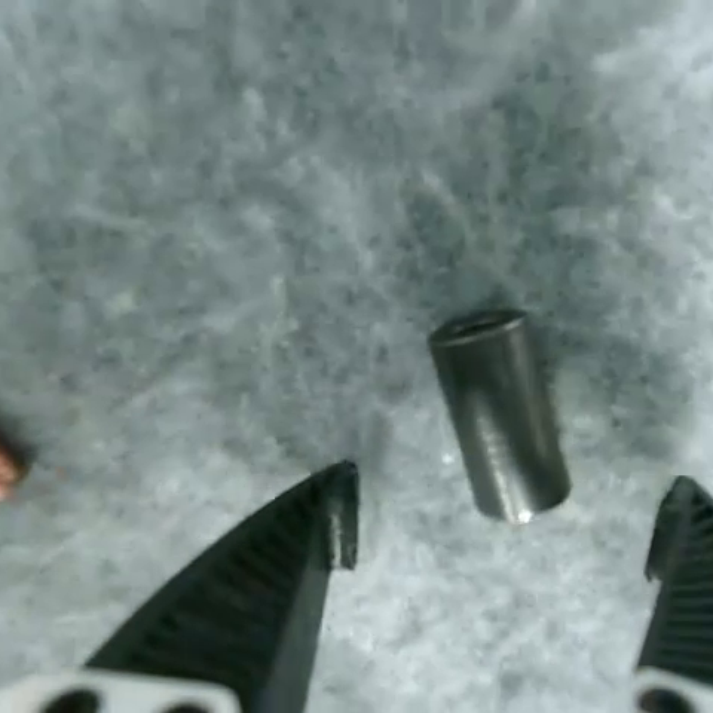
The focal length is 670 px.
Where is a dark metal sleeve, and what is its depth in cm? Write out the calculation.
Pixel: (498, 415)
Edges: (474, 311), (531, 515)
Size in pixels = √((531 - 474)² + (515 - 311)²) = 212 px
True size ≈ 3.7 cm
Distance from the camera = focal length × true size / size in pixels = 670 × 3.7 / 212 = 11.7 cm
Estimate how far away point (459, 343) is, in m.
0.110
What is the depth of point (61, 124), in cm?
10.8
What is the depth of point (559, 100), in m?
0.114
